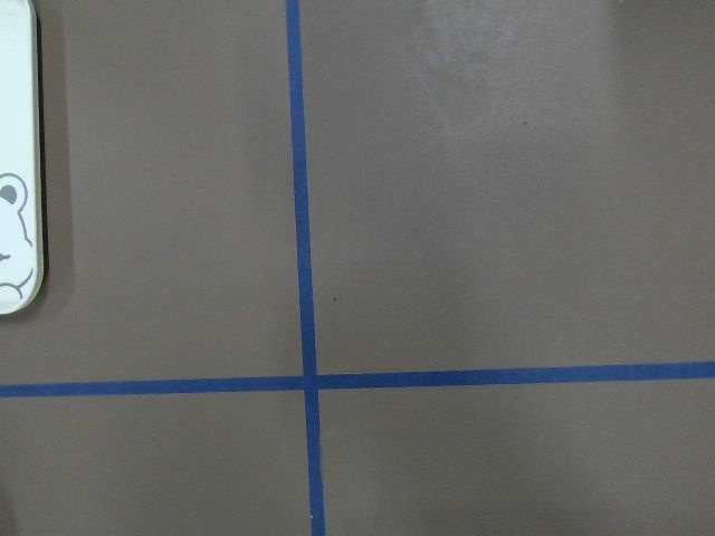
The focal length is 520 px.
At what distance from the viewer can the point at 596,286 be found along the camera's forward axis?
33.1 centimetres

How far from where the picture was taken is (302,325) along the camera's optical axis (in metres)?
0.367

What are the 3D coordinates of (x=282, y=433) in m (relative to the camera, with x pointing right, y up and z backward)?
(-0.055, -0.119, -0.367)

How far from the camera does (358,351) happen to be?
14.13 inches

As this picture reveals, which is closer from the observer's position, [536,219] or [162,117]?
[536,219]

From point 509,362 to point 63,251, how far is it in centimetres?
34.6

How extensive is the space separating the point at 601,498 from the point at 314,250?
0.810 feet

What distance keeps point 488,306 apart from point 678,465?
14.9 centimetres

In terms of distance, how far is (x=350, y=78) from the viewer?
0.367 meters

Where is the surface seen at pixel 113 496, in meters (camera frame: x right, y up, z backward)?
(-0.186, -0.174, -0.390)

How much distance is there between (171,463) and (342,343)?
6.26 inches

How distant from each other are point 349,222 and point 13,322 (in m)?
0.284

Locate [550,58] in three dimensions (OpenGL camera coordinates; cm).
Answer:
(12.6, 13.7, -34.1)

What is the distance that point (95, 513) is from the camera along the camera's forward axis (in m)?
0.393

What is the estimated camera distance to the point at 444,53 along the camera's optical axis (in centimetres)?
35.5

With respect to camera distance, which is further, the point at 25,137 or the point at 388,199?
the point at 25,137

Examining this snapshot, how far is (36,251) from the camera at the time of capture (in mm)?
405

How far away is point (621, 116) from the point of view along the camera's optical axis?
33.1cm

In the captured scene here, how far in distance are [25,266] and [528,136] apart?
15.42 inches

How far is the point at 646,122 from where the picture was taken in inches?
12.93

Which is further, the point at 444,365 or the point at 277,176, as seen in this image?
the point at 277,176
